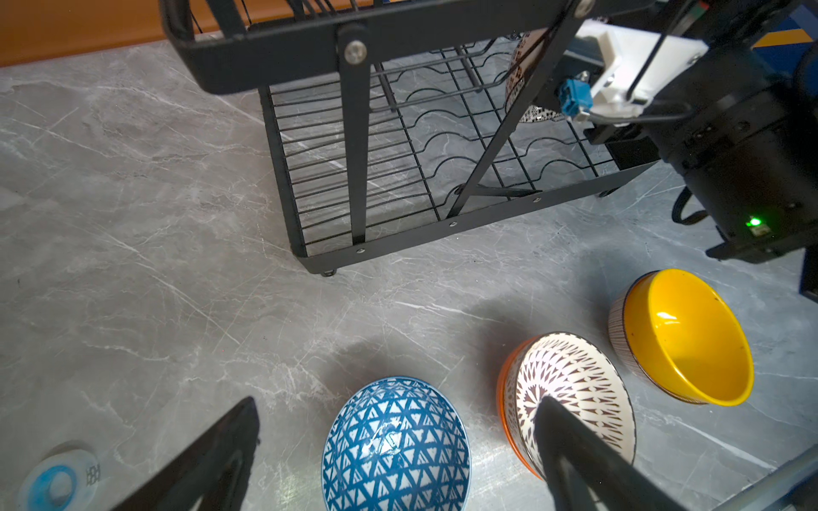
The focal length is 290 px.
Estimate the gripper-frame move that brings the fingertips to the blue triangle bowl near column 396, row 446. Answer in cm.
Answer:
left: 0.3 cm, down: 18.3 cm, forward: 9.7 cm
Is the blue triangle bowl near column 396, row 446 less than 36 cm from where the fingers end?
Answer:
yes
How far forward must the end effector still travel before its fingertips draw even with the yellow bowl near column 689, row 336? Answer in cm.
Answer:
15.8 cm
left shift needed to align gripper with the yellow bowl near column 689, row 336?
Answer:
no
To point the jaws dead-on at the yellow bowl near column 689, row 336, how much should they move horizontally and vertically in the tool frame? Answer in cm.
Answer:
right: 29.3 cm, down: 11.5 cm
